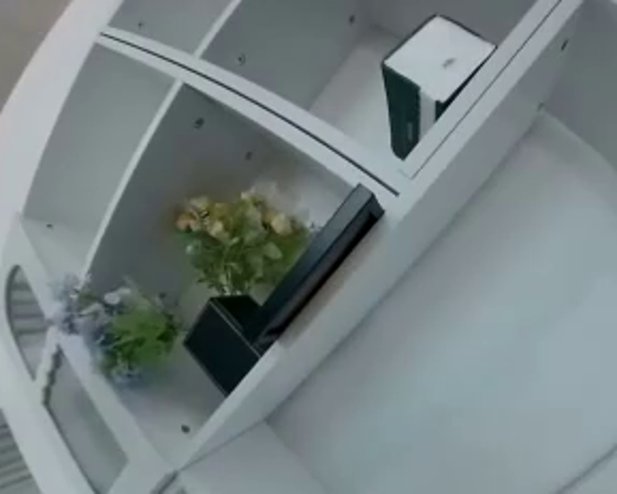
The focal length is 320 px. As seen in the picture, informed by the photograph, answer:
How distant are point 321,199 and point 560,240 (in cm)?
37.7

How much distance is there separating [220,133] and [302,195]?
17.0 centimetres

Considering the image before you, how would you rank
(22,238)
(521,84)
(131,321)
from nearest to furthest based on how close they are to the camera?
(521,84) < (131,321) < (22,238)

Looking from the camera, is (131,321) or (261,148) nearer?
(131,321)

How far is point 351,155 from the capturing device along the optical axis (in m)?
0.300

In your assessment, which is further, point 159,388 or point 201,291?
point 201,291

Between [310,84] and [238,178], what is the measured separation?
20.7 cm

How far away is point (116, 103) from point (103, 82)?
56 mm

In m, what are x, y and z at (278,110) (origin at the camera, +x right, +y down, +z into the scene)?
(-0.029, -0.141, 0.336)

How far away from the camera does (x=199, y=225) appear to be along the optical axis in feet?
1.618

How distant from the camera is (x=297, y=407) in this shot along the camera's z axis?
534 millimetres

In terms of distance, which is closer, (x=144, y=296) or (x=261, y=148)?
(x=144, y=296)

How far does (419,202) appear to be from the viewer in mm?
281

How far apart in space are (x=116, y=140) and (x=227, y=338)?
576mm

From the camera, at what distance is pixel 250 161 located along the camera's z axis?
58.5 cm

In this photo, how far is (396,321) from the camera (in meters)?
0.500

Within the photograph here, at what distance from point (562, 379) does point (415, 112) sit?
420 millimetres

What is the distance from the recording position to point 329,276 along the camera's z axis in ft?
0.947

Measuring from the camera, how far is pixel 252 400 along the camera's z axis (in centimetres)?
34.7

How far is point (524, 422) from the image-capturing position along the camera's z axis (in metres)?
0.398

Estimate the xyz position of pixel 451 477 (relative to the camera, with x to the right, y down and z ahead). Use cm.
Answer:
(24.7, 35.8, 41.7)

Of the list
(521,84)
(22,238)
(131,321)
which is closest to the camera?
(521,84)

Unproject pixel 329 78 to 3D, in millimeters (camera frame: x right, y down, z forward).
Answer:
(41, -308, 590)
